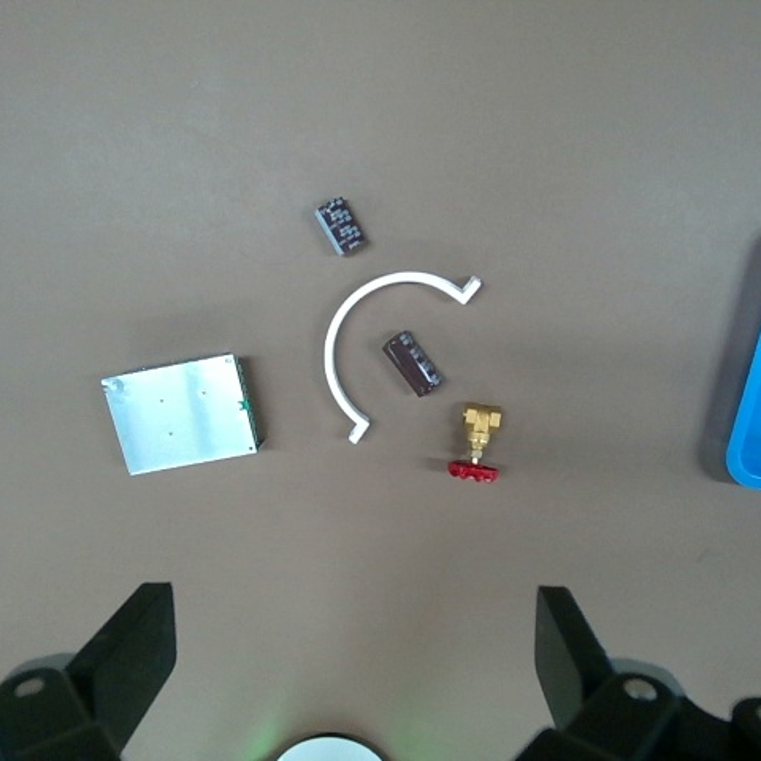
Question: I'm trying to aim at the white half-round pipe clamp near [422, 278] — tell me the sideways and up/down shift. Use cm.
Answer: 3.7 right / 12.8 up

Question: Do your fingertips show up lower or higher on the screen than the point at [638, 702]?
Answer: higher

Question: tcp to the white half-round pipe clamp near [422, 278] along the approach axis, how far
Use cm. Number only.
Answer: 43.0

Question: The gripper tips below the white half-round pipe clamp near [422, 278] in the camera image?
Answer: yes

